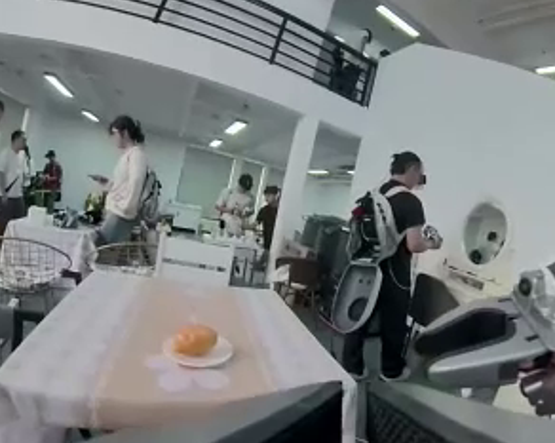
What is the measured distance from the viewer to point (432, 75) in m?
2.96

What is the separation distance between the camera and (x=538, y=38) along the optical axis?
13.279ft

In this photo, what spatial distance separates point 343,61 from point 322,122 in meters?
1.15

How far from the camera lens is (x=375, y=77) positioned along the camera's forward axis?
4050 mm

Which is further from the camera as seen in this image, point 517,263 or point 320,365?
point 517,263

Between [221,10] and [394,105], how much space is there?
2565mm

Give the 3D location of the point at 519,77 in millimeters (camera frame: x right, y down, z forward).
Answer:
(2143, -1444, 1913)

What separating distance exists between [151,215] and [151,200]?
130 mm

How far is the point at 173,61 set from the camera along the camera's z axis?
125.55 inches

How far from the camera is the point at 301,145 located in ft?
12.98

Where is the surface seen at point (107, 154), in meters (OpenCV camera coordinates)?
(-4.099, -1.586, 6.755)

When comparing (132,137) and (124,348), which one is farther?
(132,137)

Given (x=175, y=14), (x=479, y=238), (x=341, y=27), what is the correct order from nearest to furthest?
(x=479, y=238), (x=175, y=14), (x=341, y=27)

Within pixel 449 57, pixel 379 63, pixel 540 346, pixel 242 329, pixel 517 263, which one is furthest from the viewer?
pixel 379 63

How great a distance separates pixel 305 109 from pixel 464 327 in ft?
12.92

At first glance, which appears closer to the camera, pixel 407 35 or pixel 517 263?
pixel 517 263

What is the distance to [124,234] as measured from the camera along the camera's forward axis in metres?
2.27

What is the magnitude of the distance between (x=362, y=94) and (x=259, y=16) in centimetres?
186.8

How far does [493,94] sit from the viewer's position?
217.5cm

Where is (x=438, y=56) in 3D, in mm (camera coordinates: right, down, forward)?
(1836, -2106, 2903)

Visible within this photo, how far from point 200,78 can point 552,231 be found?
3.94 meters

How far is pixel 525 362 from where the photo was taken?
151 millimetres

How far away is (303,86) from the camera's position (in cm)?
374.1
